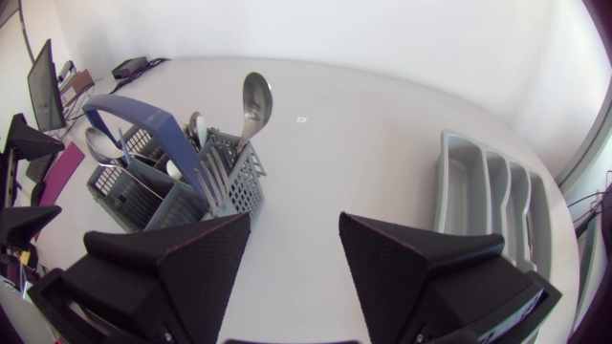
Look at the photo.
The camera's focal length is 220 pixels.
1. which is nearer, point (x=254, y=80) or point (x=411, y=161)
Point (x=254, y=80).
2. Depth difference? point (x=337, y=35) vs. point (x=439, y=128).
~127 mm.
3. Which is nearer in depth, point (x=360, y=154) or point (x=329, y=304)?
Point (x=329, y=304).
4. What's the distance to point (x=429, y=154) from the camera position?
~352 mm.
